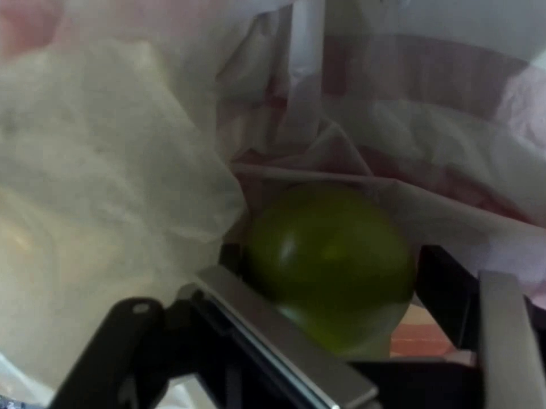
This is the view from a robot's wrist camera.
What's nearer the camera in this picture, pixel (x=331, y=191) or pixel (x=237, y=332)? Pixel (x=237, y=332)
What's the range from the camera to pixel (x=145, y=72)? Approx. 11.6 cm
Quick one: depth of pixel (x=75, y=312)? Approx. 12.5 cm
